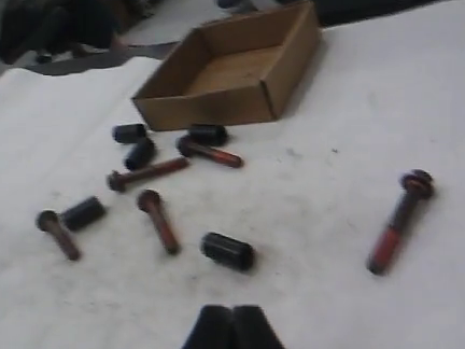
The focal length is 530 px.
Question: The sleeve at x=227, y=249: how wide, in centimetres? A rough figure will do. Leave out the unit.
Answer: 2

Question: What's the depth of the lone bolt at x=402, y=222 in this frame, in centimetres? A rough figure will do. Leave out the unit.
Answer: 32

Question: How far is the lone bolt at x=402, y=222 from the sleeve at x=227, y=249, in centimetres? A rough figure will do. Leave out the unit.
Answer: 11

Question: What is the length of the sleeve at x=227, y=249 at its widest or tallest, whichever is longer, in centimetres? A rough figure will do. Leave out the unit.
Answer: 4

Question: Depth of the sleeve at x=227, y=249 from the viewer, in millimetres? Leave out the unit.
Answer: 345

